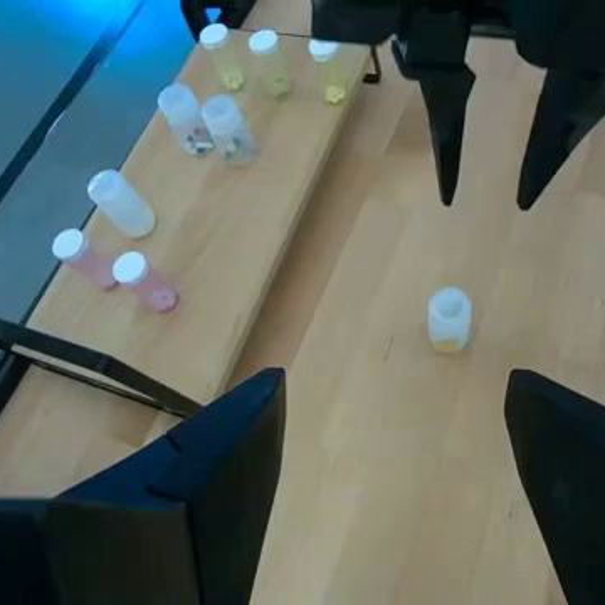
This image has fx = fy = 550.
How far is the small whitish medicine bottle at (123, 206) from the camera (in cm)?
46.4
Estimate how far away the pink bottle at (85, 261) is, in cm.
46.8
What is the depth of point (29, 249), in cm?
174.4
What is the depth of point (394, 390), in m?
0.449
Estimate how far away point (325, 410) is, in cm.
45.2
